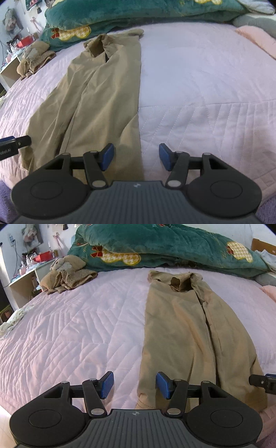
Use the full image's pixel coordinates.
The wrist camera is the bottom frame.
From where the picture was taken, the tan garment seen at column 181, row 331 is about 23.1 centimetres away.
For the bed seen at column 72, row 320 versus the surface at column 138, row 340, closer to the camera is the surface at column 138, row 340.
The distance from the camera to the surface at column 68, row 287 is 49.5 centimetres.
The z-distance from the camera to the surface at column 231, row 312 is 23.6 centimetres.
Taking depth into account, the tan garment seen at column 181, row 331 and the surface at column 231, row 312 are 14.6 centimetres apart.
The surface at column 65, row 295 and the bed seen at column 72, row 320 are 22.7 centimetres apart.
